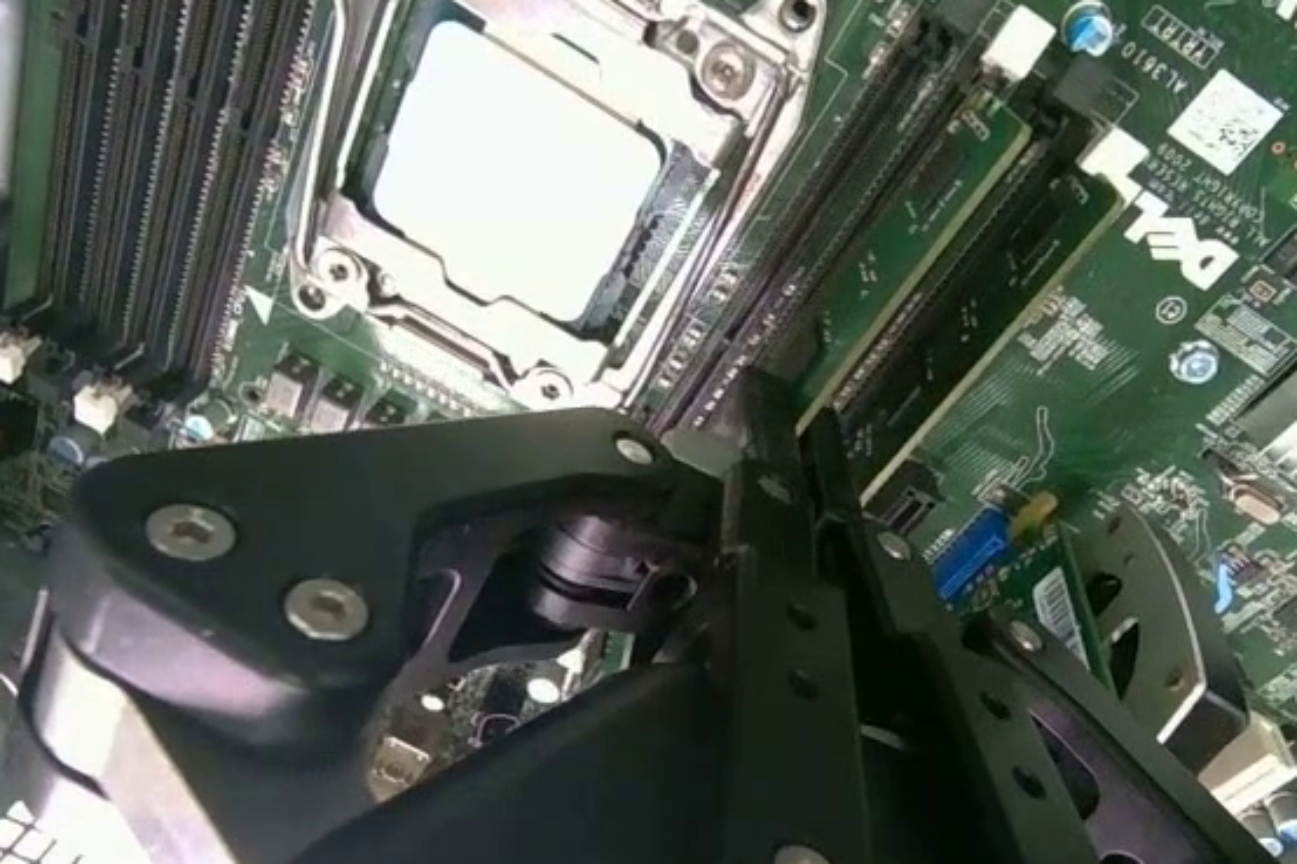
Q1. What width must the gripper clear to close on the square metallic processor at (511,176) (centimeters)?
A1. 4.4

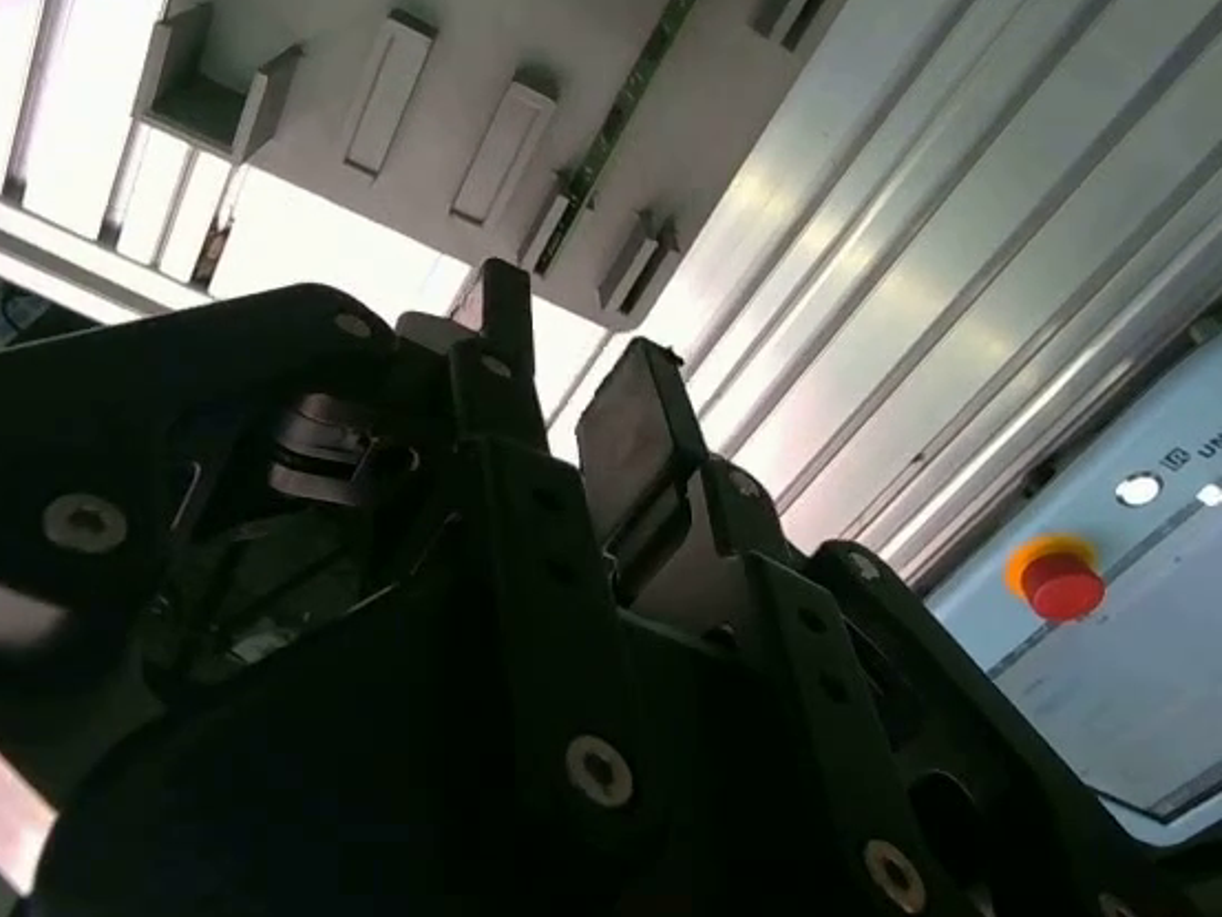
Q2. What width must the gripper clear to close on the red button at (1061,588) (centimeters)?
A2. 2.8

